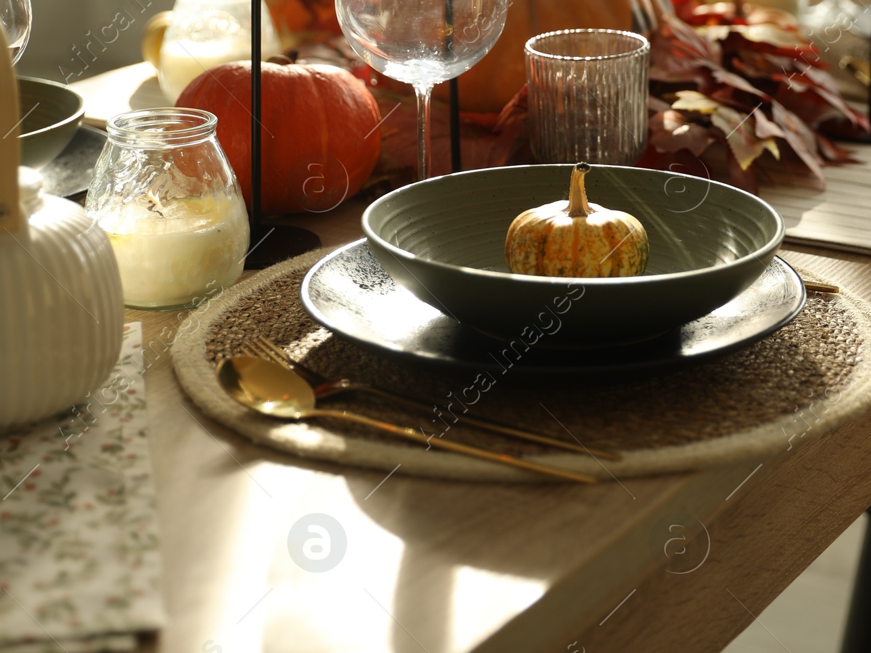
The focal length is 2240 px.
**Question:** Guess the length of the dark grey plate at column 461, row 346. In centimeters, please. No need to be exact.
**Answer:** 25 cm.

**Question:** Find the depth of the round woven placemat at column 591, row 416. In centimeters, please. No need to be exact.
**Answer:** 111 cm.

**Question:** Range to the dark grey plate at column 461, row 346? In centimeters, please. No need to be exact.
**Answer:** 114 cm.

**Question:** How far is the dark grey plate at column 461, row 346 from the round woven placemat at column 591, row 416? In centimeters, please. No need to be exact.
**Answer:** 8 cm.

